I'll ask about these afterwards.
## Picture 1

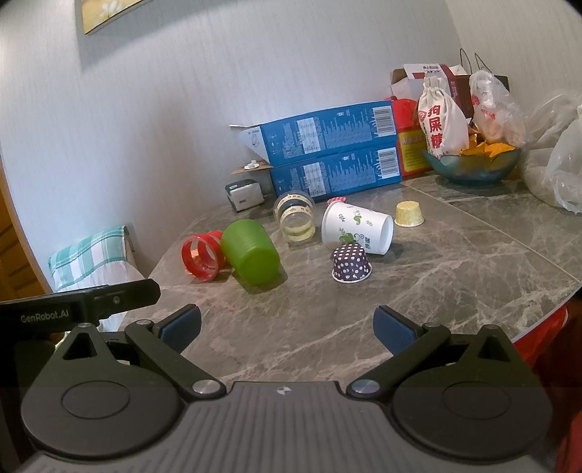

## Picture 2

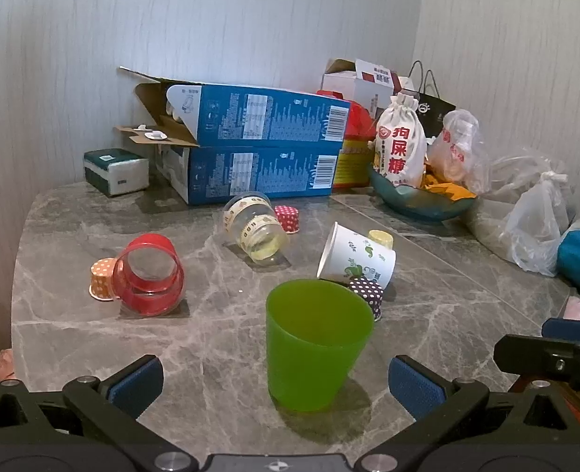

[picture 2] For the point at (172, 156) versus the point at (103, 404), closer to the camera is the point at (103, 404).
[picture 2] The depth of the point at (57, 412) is 3 in.
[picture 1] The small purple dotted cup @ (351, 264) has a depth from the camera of 12 in.
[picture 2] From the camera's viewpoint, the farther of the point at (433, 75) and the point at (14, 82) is the point at (433, 75).
